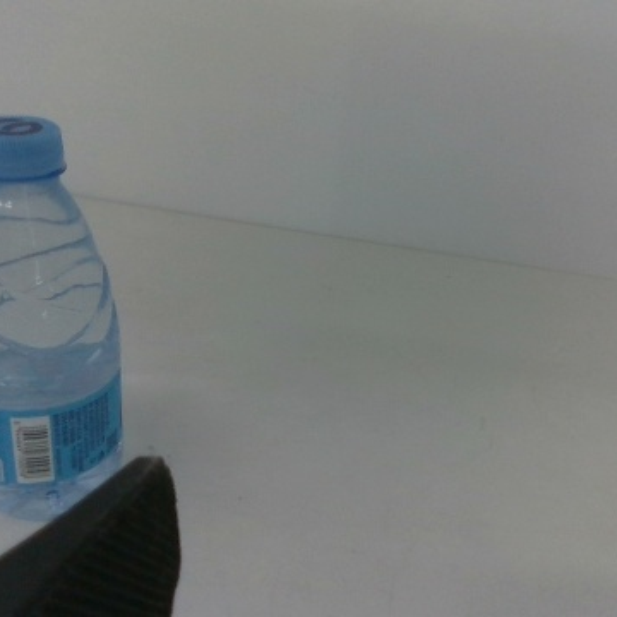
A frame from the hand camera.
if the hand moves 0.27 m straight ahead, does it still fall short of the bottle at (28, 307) Nope.
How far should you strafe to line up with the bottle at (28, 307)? Left 0.13 m.
